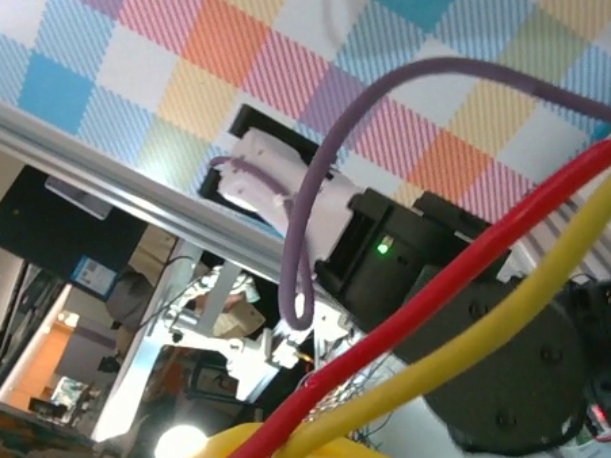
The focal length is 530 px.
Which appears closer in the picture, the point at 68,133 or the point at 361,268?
the point at 361,268

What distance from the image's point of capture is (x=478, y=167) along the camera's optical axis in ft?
2.489

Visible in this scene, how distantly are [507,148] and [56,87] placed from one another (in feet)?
2.020

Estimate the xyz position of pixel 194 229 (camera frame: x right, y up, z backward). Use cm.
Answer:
(-16.5, -0.1, -77.9)

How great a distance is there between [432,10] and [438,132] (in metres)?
0.154

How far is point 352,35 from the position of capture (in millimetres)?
671

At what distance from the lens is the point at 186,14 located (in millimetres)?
657

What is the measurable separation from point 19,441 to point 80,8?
11.046 feet

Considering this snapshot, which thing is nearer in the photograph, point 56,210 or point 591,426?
point 591,426

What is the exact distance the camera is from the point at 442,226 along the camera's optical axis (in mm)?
282

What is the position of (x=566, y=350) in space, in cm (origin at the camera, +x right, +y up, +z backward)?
(8.6, -4.0, -18.0)

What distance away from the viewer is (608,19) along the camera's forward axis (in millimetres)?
666

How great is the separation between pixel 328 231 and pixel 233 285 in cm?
60.5

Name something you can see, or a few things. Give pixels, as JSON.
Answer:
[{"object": "yellow cable", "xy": [381, 394]}, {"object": "red cable", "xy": [422, 315]}]

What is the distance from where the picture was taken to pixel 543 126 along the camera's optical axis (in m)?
0.730

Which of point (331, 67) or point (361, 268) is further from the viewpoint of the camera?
point (331, 67)

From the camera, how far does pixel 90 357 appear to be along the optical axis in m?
5.196

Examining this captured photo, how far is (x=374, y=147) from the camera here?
0.744 m
